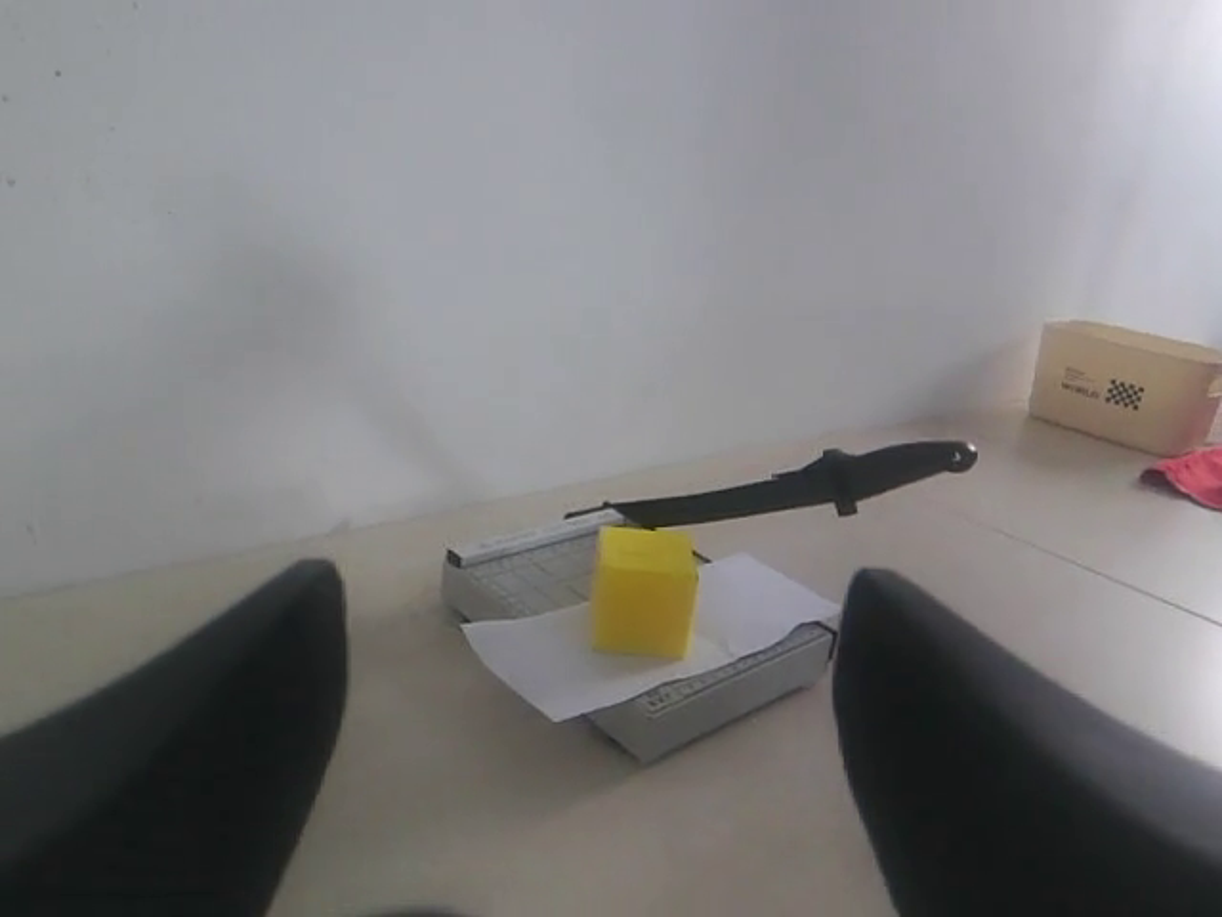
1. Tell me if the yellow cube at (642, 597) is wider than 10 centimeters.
no
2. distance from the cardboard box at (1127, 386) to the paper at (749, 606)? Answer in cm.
around 94.2 centimeters
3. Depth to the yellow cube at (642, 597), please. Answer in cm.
around 57.7 centimeters
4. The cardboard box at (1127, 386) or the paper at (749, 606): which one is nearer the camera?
the paper
